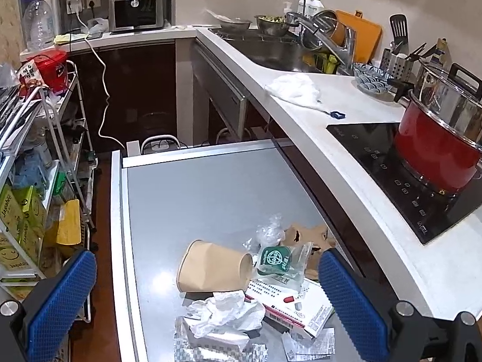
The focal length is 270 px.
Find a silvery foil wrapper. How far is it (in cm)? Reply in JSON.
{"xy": [220, 351], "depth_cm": 27.7}
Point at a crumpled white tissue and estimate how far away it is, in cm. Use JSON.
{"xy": [228, 314], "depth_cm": 28.7}
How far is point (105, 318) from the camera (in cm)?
95.0
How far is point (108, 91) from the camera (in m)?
1.31
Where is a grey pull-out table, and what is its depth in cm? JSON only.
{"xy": [191, 191], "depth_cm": 51.6}
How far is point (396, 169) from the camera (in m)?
0.39
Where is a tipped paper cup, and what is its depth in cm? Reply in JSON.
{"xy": [213, 268], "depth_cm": 34.0}
